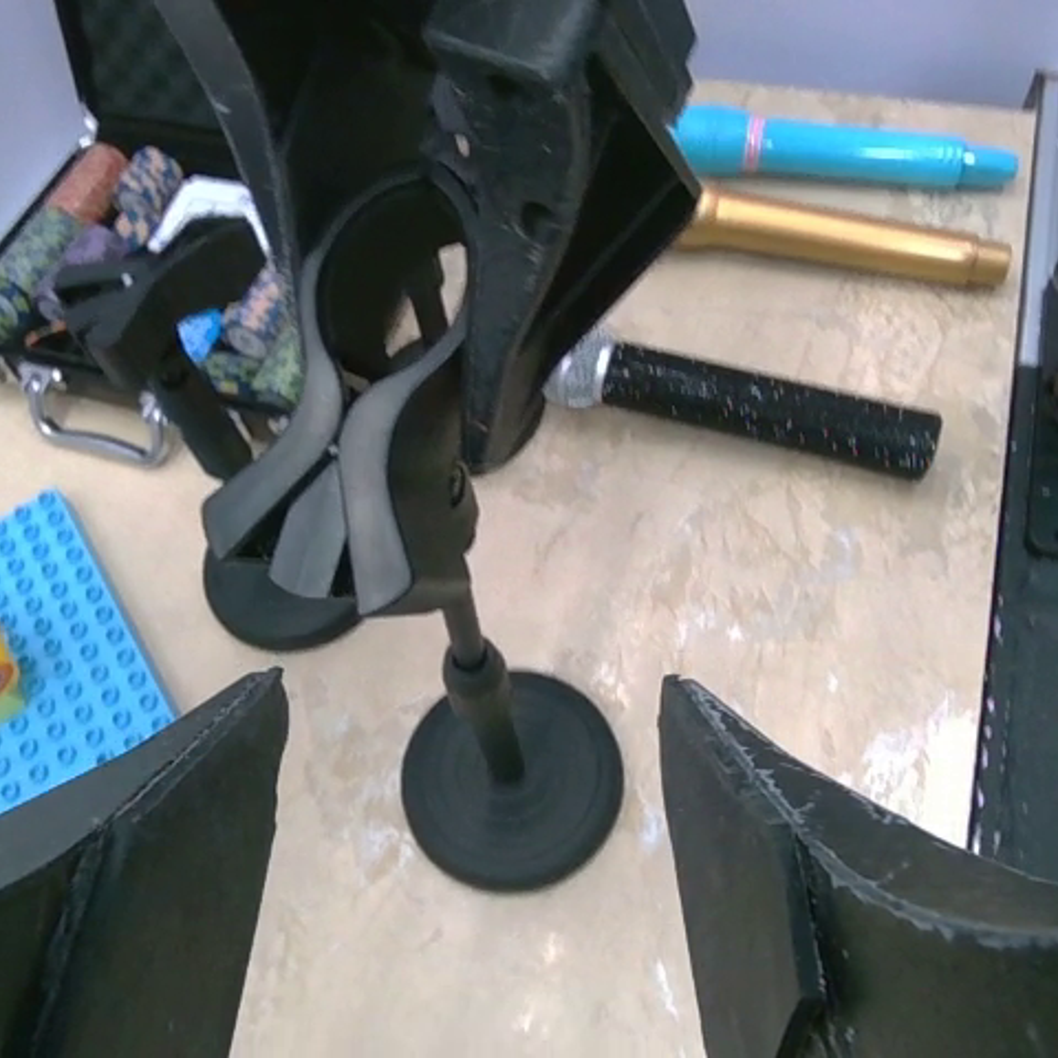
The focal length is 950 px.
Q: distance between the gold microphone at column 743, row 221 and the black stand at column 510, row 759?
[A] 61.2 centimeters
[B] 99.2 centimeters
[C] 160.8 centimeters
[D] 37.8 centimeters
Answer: D
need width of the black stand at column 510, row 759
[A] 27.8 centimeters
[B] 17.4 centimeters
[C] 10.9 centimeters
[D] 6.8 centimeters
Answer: C
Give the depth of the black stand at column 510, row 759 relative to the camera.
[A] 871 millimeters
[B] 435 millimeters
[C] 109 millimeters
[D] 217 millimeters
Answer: B
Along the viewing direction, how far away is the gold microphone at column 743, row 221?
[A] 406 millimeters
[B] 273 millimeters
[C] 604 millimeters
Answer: C
